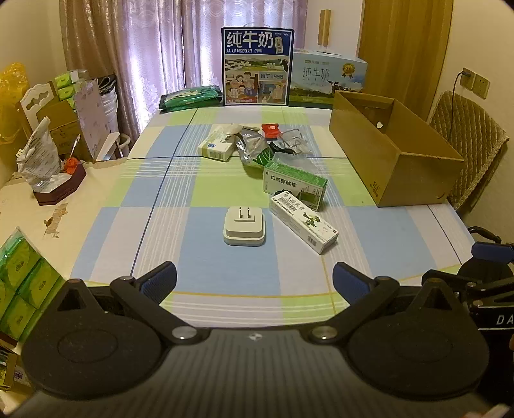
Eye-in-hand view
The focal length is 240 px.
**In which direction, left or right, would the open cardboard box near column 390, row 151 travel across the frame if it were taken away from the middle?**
right

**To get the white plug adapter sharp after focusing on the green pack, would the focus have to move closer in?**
yes

